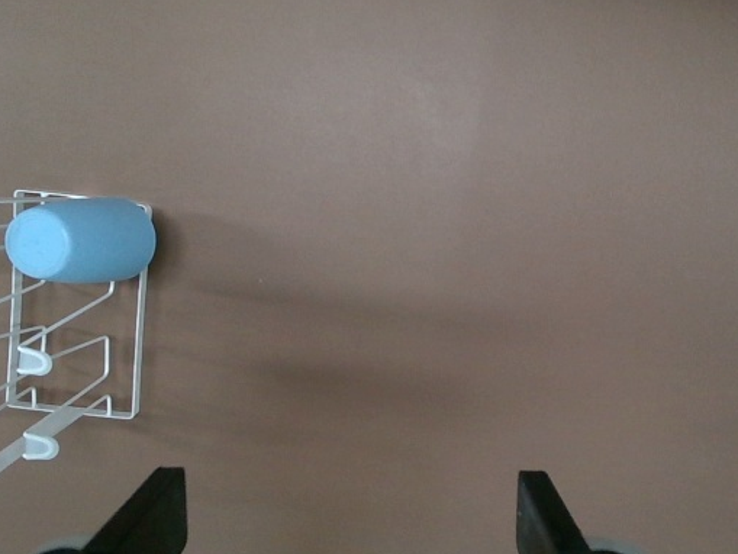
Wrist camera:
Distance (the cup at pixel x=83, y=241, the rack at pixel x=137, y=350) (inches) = 8
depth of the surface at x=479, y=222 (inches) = 22
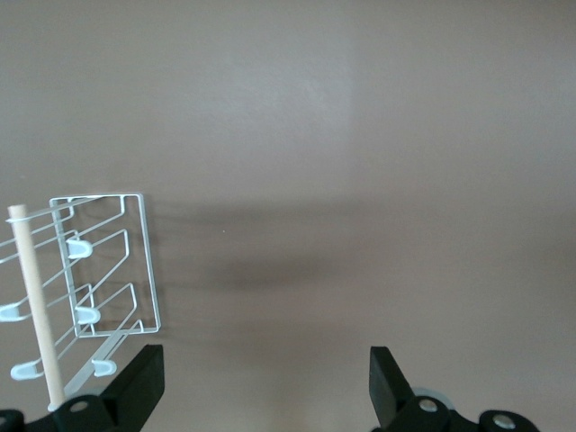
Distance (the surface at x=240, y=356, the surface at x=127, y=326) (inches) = 8
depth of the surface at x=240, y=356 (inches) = 23
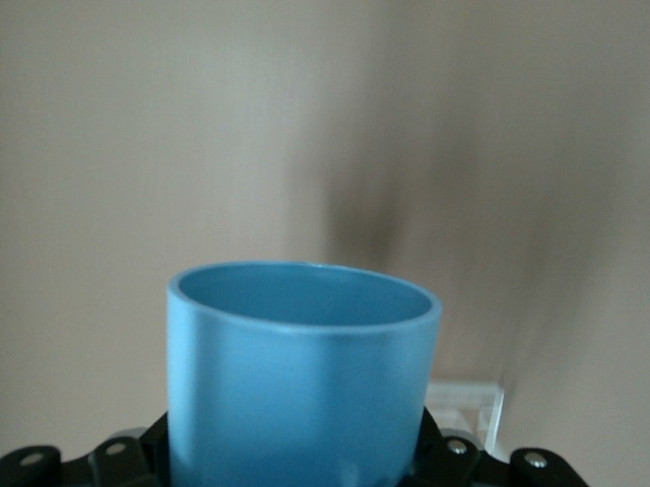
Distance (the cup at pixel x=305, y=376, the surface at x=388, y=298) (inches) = 3
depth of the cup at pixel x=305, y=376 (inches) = 4
